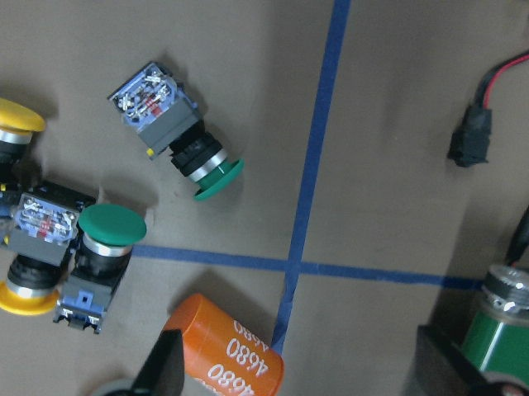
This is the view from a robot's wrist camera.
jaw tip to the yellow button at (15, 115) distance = 18.7 cm
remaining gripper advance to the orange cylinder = 8.8 cm
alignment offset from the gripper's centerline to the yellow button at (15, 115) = Left: 14.9 cm, up: 9.7 cm
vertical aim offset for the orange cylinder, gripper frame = Down: 5.7 cm
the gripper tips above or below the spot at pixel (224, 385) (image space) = Above
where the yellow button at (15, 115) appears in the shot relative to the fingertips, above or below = Above
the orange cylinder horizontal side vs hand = Left
